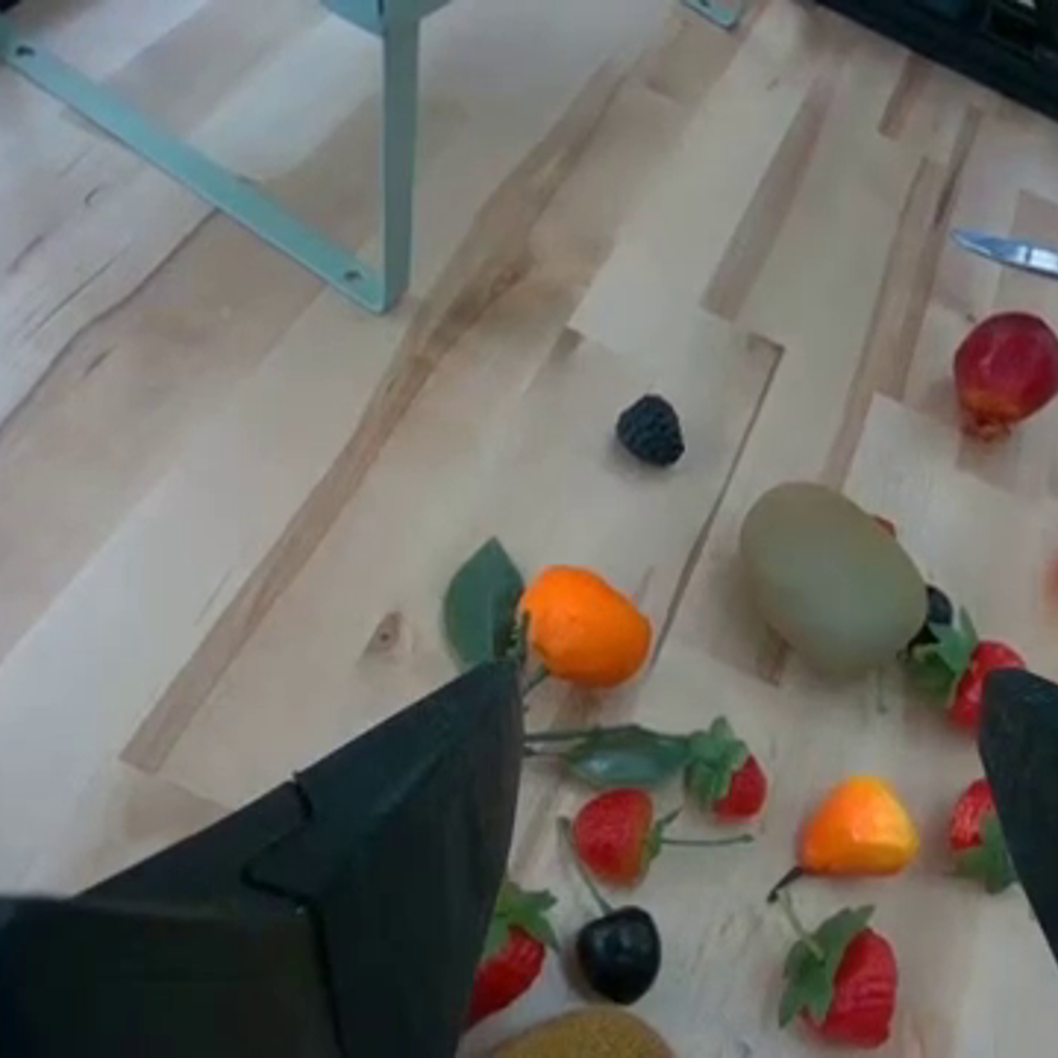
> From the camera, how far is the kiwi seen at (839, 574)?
about 314 mm
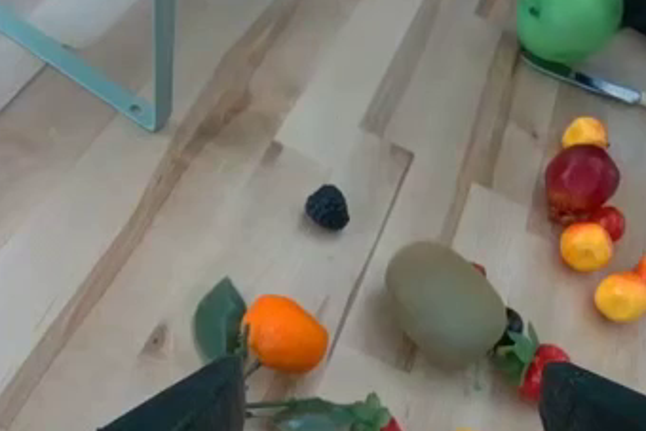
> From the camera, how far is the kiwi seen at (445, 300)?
about 319 mm
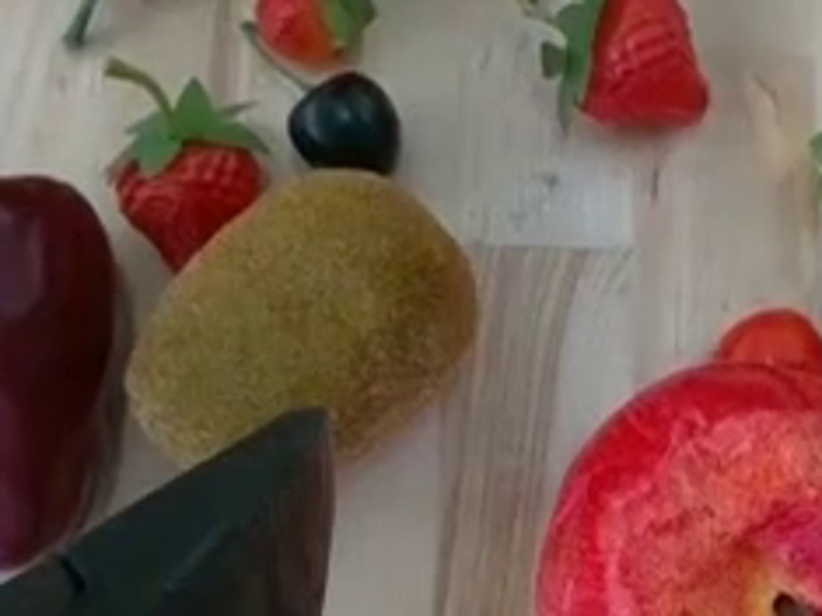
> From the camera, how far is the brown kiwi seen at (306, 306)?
about 212 mm
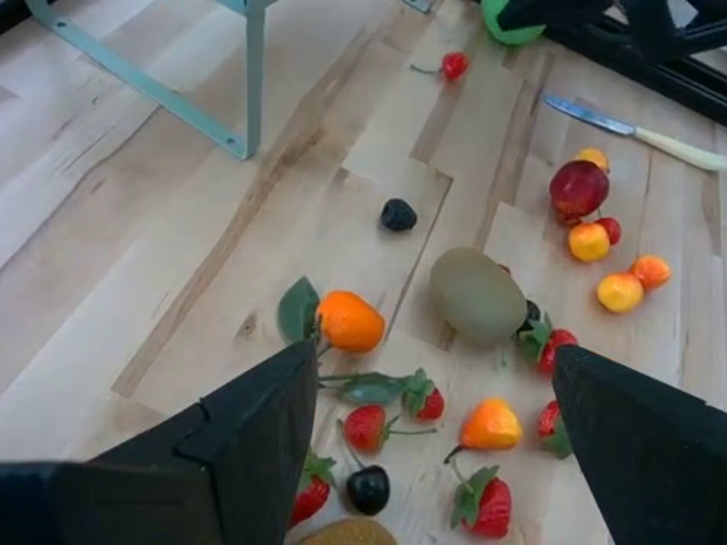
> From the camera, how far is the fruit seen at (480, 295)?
about 319 mm
